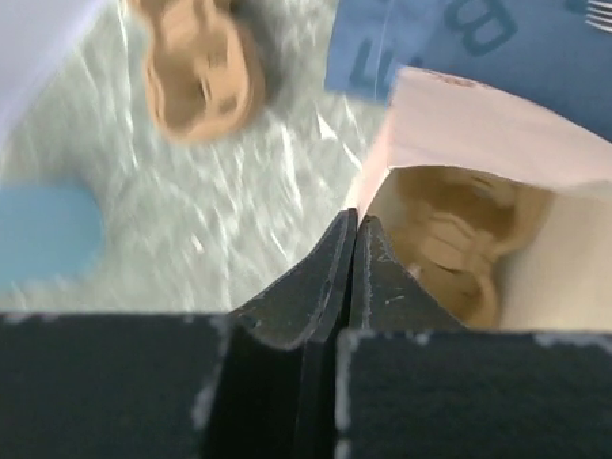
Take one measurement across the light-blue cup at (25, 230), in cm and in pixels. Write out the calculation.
True size ≈ 9.2 cm
Edges: (25, 186), (27, 281)
Size in pixels = sqrt((27 - 25)^2 + (281 - 186)^2) = 95 px
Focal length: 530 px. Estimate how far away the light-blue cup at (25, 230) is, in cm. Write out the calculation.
Distance from the camera = focal length * true size / size in pixels = 530 * 9.2 / 95 = 51.3 cm
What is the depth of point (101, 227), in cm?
56.6
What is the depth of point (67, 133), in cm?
58.9
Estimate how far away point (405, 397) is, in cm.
3.1
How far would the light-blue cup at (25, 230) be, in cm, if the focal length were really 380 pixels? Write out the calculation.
Distance from the camera = focal length * true size / size in pixels = 380 * 9.2 / 95 = 36.8 cm
